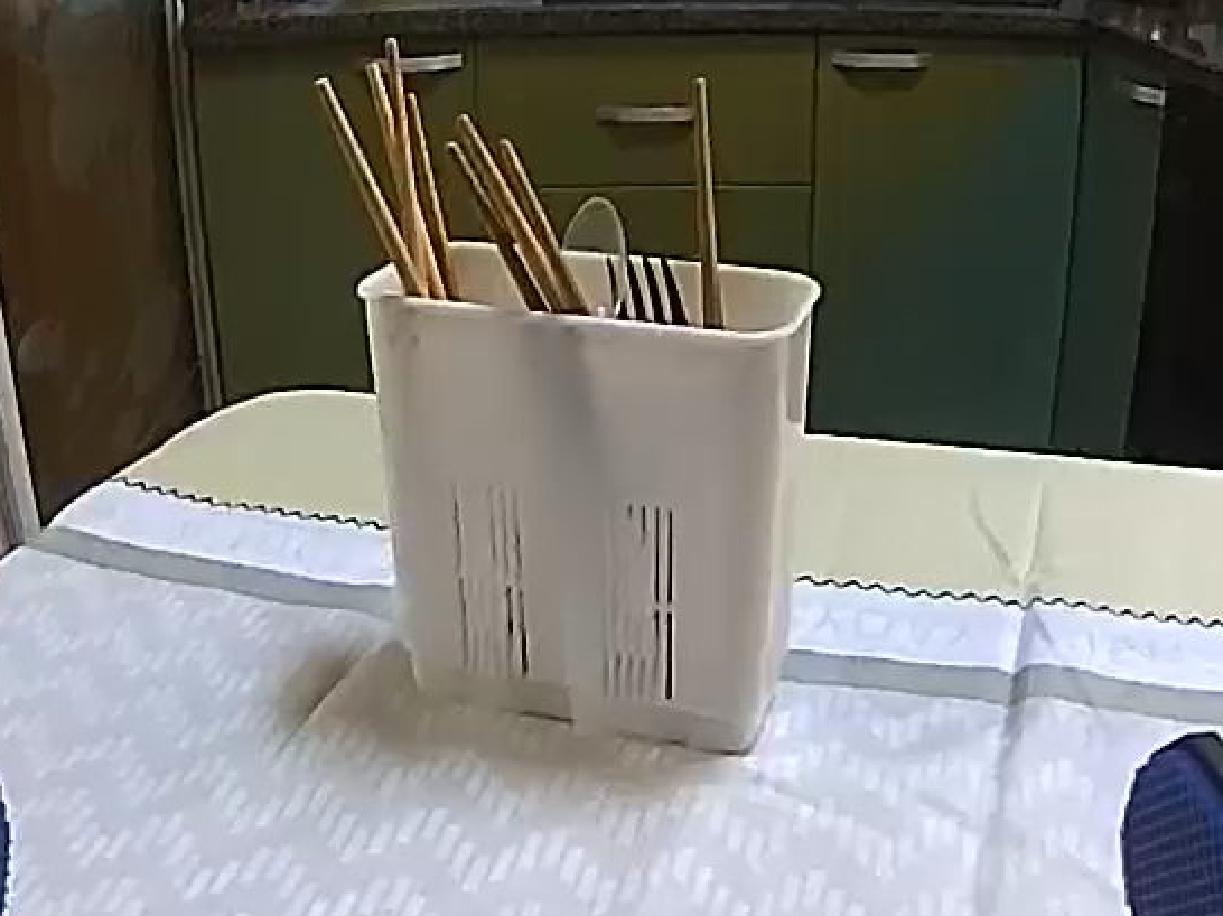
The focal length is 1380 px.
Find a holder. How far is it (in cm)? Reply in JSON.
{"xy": [596, 509], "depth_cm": 44.6}
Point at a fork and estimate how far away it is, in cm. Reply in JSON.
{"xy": [641, 274], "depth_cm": 47.2}
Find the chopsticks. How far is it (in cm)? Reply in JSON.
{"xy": [516, 220], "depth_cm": 42.1}
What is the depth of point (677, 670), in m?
0.46
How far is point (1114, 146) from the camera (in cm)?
176.0
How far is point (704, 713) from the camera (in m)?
0.46
